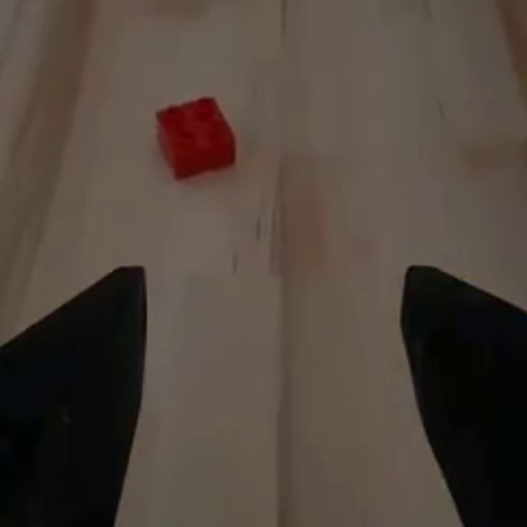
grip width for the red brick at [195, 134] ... 1.4 in
